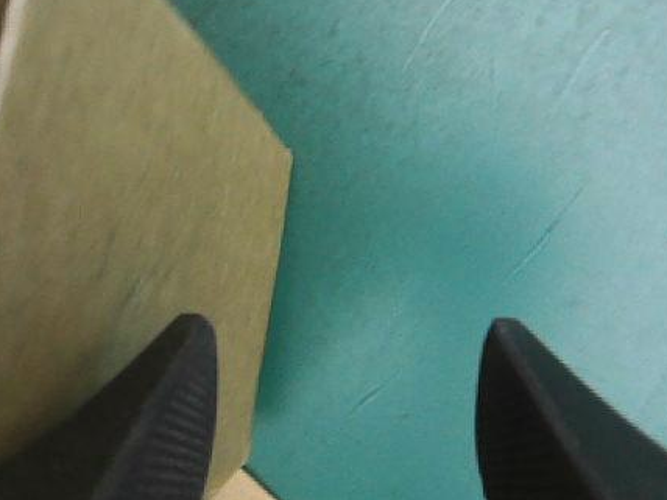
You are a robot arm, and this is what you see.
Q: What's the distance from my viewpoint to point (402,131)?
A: It's 0.251 m away.
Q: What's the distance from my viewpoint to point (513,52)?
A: It's 0.242 m away.
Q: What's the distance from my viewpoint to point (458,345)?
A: It's 0.258 m away.
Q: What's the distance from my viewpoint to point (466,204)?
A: It's 0.251 m away.
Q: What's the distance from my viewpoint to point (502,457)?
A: It's 0.109 m away.
